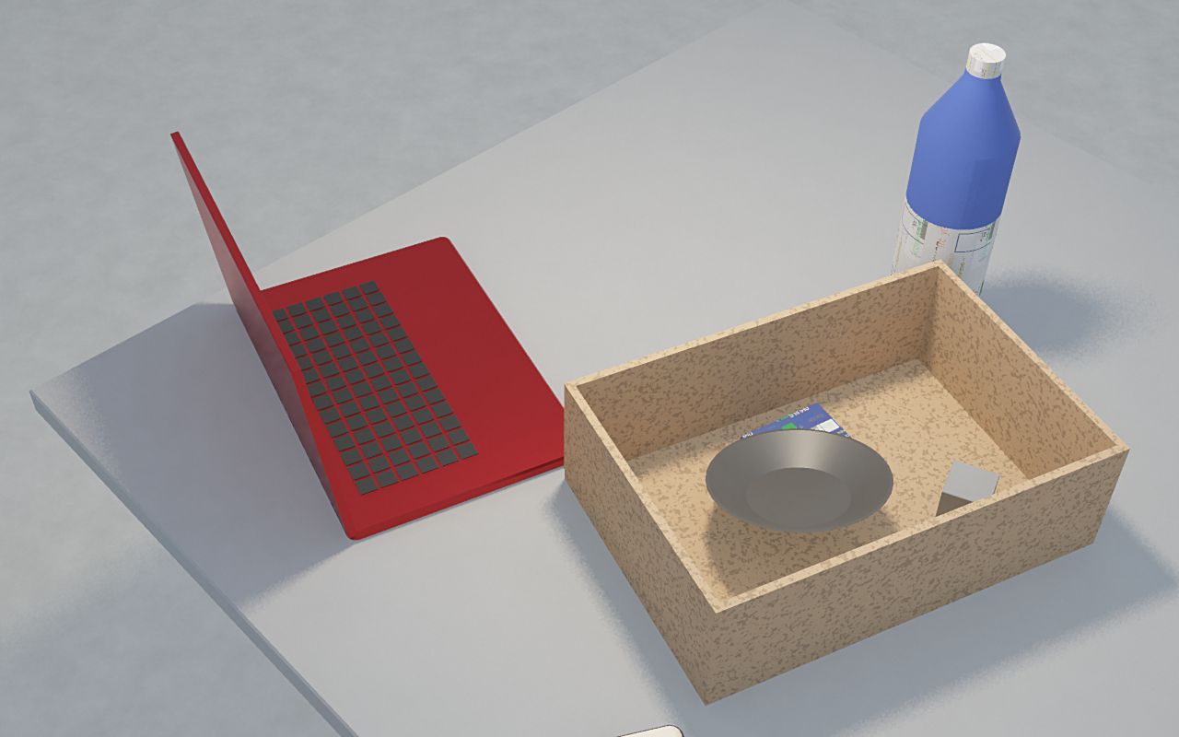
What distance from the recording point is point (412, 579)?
123.2 centimetres

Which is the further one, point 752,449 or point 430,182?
point 430,182

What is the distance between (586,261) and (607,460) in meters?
0.391

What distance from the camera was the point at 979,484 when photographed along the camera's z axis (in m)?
1.256

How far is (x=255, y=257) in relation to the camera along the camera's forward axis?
2.573 metres

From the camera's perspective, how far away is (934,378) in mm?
1406

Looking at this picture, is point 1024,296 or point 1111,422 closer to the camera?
point 1111,422

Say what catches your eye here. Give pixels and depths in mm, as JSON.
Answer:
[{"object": "plate", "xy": [799, 480], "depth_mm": 1260}, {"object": "bottle", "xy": [960, 173], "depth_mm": 1284}]

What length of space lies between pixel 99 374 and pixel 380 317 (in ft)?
0.891

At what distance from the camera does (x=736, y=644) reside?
3.627 ft

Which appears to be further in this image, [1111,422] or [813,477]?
[1111,422]

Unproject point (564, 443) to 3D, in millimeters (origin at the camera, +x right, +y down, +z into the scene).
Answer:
(-23, 68, 1328)

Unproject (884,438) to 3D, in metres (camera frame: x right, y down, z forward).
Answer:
(0.270, 0.064, 1.349)

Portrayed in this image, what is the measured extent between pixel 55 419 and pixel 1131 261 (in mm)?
1085

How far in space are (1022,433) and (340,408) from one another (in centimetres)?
61.4

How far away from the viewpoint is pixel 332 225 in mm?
2639

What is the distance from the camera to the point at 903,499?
4.252 feet

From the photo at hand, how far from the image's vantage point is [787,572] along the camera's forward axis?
1.237m
